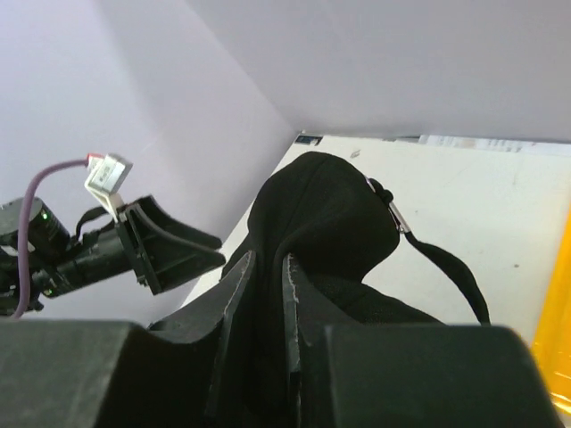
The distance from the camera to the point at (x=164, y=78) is 34.1in.
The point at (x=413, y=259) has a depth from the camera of 25.7in.
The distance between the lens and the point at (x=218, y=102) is 38.1in.
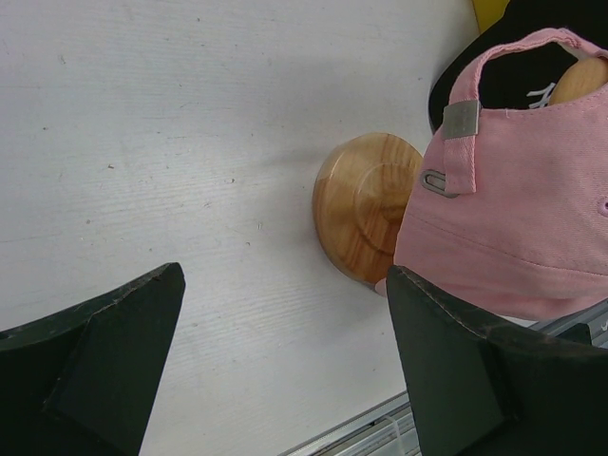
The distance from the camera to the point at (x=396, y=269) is 5.5in.
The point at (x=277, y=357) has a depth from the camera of 13.0in.
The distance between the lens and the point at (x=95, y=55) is 10.7in.
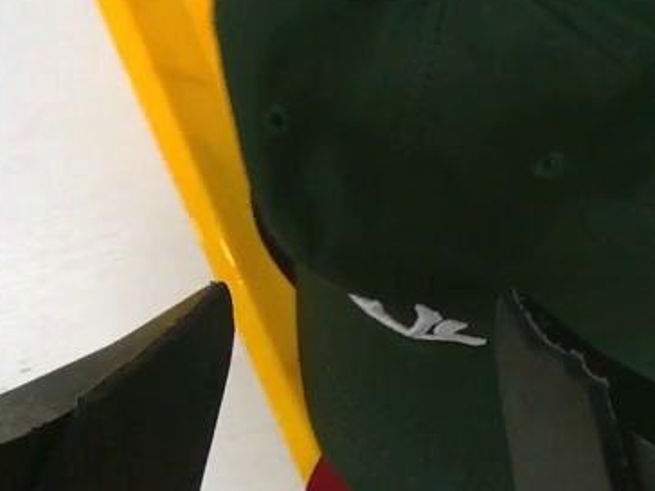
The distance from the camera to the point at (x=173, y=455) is 4.6in.
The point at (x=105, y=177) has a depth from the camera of 13.5in.
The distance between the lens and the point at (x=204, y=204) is 10.7in.
